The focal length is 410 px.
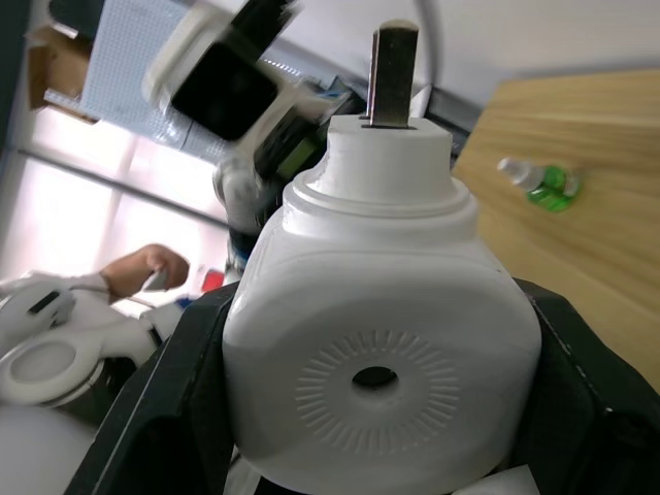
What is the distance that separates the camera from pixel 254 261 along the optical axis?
0.248 ft

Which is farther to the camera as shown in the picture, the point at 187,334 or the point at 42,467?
the point at 42,467

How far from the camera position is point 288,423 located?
0.238 ft

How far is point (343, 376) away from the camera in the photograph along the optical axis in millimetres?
70

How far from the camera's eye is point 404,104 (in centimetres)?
7.1

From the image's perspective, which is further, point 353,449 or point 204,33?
point 204,33

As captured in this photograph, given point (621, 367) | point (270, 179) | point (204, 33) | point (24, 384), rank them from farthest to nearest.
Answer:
point (24, 384), point (270, 179), point (204, 33), point (621, 367)

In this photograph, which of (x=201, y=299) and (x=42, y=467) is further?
(x=42, y=467)

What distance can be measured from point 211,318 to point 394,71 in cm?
5.5

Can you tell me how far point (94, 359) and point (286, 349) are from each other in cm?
28.5

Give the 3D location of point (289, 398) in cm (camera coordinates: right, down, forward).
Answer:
(-0.7, 2.6, 7.0)

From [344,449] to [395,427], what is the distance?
0.011m

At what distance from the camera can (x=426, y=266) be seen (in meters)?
0.062

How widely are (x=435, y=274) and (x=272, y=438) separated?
1.69 inches

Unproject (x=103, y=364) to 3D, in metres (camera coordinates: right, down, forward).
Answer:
(-0.166, 0.086, 0.292)

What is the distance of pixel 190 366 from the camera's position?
6.3 cm

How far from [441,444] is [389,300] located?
0.034m

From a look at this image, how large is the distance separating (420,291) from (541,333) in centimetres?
2.8

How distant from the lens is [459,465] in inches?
3.05

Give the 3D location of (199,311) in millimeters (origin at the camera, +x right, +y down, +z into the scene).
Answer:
(-25, 13, 77)

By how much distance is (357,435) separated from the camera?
7.5 centimetres

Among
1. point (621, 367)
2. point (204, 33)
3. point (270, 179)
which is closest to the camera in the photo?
point (621, 367)

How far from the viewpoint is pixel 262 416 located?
72mm
